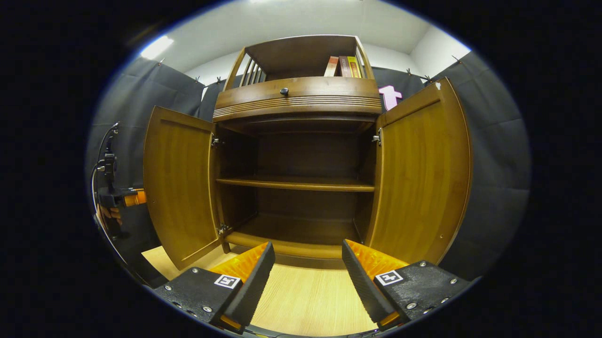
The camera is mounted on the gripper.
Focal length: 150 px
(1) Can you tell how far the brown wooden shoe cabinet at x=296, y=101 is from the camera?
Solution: Relative to the camera, the brown wooden shoe cabinet at x=296, y=101 sits at a depth of 0.399 m.
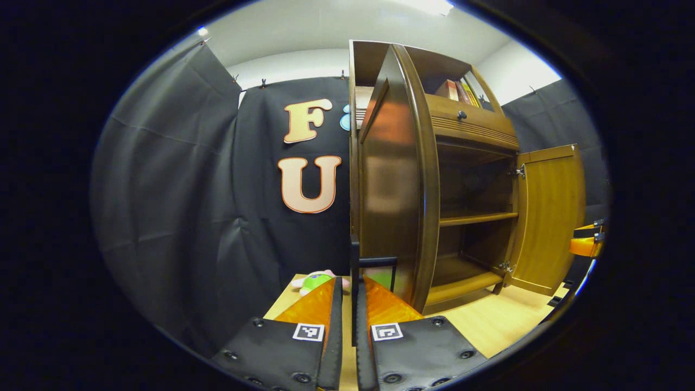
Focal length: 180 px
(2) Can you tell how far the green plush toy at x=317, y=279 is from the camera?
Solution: Relative to the camera, the green plush toy at x=317, y=279 sits at a depth of 0.569 m.
